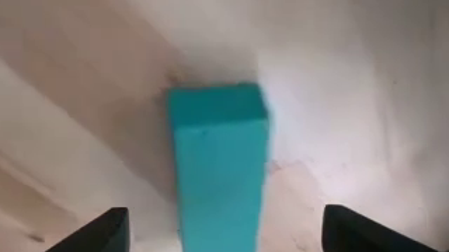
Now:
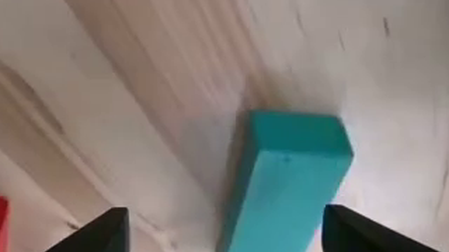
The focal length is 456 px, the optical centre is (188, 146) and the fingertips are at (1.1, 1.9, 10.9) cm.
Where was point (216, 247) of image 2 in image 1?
[179, 233]
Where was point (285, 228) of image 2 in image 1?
[232, 201]
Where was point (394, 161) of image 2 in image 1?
[328, 116]
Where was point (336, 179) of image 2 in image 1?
[262, 144]
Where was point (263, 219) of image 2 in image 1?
[205, 196]
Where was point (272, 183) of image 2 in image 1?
[200, 159]
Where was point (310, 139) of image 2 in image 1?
[229, 108]
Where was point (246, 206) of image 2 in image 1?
[184, 186]
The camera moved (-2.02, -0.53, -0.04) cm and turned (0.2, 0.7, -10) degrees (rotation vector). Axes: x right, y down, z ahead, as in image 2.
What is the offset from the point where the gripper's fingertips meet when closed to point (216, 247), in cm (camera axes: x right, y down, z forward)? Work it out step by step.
In image 1: (179, 233)
Lens distortion: small
Corrected for the turn = (179, 233) rotated by (-0.2, -0.7, 10) degrees = (158, 231)
Disparity in x = 158 - 216 = -58 px
Pixels from centre = 158 - 188 = -30 px
Depth = (focal length · move right - pixels from centre · move ahead) / disparity = (456 · (-2.02) - (-30) · (-0.04)) / (-58) = (-921.12 - 1.2) / (-58) = -922.32 / (-58) = 15.9 cm
Right of the camera = (x - centre x) · depth / focal length = (216 - 188) · 15.9 / 456 = 1.0 cm
Down from the camera = (y - centre y) · depth / focal length = (247 - 146) · 15.9 / 456 = 3.5 cm
Offset = (right, down, depth) - fingertips = (1.0, 3.5, 15.9) - (1.1, 1.9, 10.9) = (-0.1, 1.6, 5.0) cm
Between the fingers? no
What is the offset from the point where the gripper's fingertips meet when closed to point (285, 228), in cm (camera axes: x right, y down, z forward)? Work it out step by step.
In image 1: (232, 201)
Lens distortion: small
Corrected for the turn = (232, 201) rotated by (-0.2, -0.7, 10) degrees = (216, 209)
Disparity in x = 216 - 285 = -69 px
Pixels from centre = 216 - 188 = 28 px
Depth = (focal length · move right - pixels from centre · move ahead) / disparity = (456 · (-2.02) - 28 · (-0.04)) / (-69) = (-921.12 - (-1.12)) / (-69) = -920 / (-69) = 13.3 cm
Right of the camera = (x - centre x) · depth / focal length = (285 - 188) · 13.3 / 456 = 2.8 cm
Down from the camera = (y - centre y) · depth / focal length = (228 - 146) · 13.3 / 456 = 2.4 cm
Offset = (right, down, depth) - fingertips = (2.8, 2.4, 13.3) - (1.1, 1.9, 10.9) = (1.7, 0.5, 2.4) cm
Between the fingers? no
